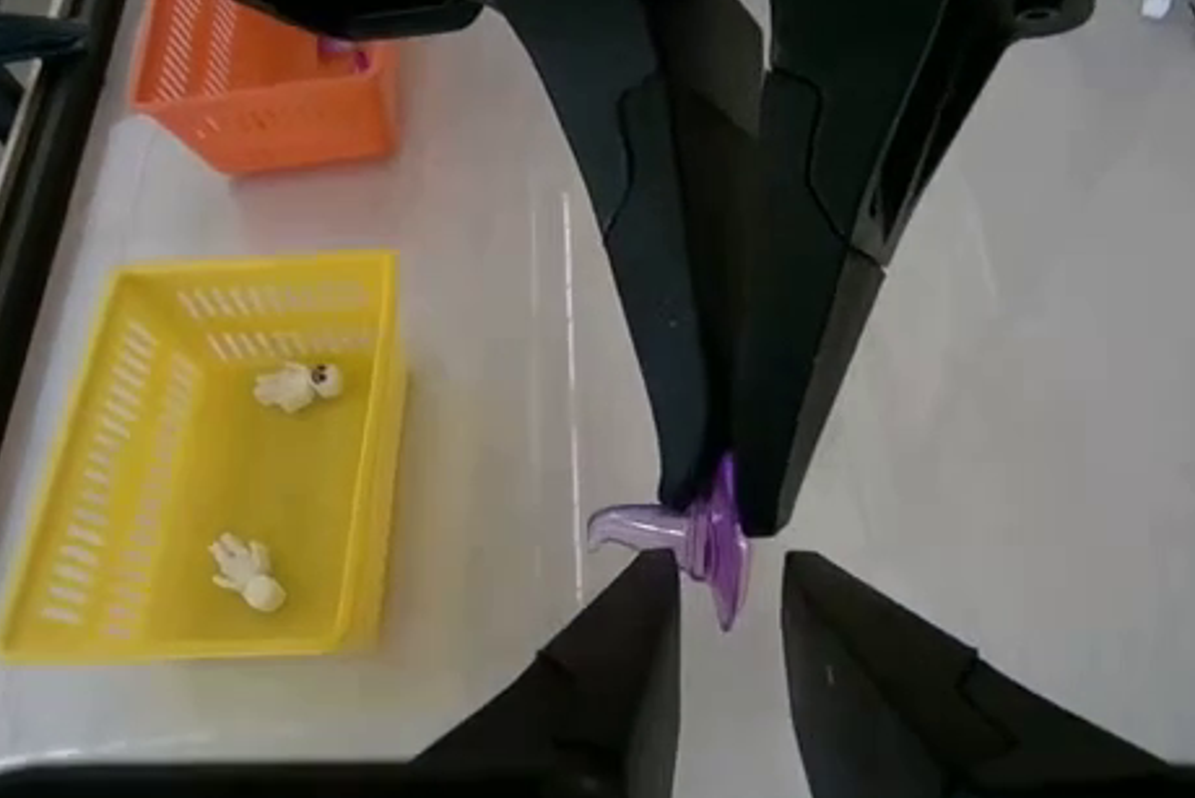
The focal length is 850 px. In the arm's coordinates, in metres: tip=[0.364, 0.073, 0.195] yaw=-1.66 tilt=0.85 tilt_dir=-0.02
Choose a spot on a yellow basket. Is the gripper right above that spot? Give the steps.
Yellow basket: pixel (190, 466)
Spot straight below the gripper: (734, 587)
Offset right in the image ≈ -0.214 m
Offset up in the image ≈ 0.117 m
Image right, in the arm's axes = (cos(yaw), sin(yaw)) = (cos(-1.66), sin(-1.66)) = (-0.089, -0.996)
Image up, in the arm's axes = (-sin(yaw), cos(yaw)) = (0.996, -0.089)
Move = offset right · image right + offset up · image up = -0.214 · (-0.089, -0.996) + 0.117 · (0.996, -0.089) = (0.136, 0.203) m
Goal = tip + move = (0.364, 0.073) + (0.136, 0.203) = (0.500, 0.276) m
Length of the move = √(0.136² + 0.203²) = 0.244 m
Lined up (within 0.02 m)? 0.244 ≥ 0.02, so no
